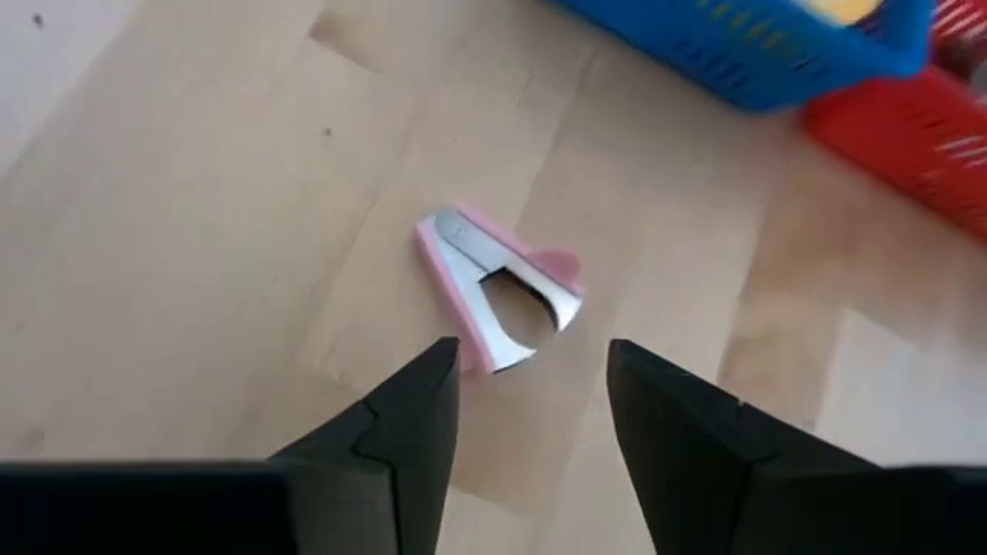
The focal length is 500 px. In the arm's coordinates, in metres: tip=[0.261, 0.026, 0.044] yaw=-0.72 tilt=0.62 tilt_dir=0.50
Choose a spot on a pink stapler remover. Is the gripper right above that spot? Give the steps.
Pink stapler remover: pixel (497, 289)
Going straight down, the gripper lands at: (481, 371)
Error right in the picture ≈ 0.006 m
Error up in the picture ≈ 0.028 m
Picture right, in the arm's axes = (cos(yaw), sin(yaw)) = (cos(-0.72), sin(-0.72)) = (0.752, -0.659)
Picture up, in the arm's axes = (-sin(yaw), cos(yaw)) = (0.659, 0.752)
Move = error right × picture right + error up × picture up = 0.006 × (0.752, -0.659) + 0.028 × (0.659, 0.752) = (0.023, 0.017) m
Goal = tip + move = (0.261, 0.026) + (0.023, 0.017) = (0.284, 0.043) m
Length of the move = √(0.023² + 0.017²) = 0.029 m
Lined up (within 0.02 m)? 0.029 ≥ 0.02, so no
